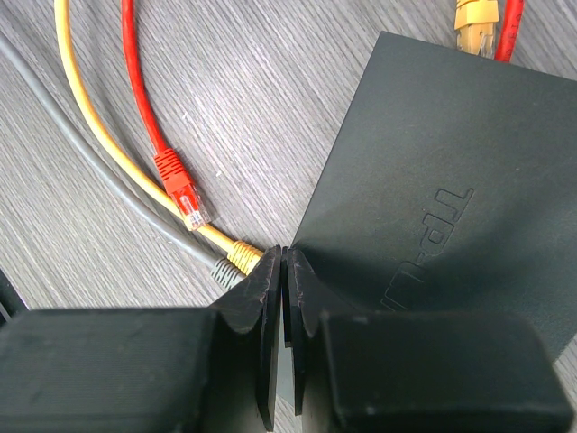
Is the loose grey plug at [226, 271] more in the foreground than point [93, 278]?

Yes

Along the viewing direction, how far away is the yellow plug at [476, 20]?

5.3 inches

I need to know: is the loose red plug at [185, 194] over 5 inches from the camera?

Yes

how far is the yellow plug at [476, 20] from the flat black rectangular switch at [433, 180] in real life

2.7 inches

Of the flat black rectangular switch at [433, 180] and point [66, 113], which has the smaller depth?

The flat black rectangular switch at [433, 180]

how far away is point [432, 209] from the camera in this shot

4.9 inches

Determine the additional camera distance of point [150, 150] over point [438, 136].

2.8 inches

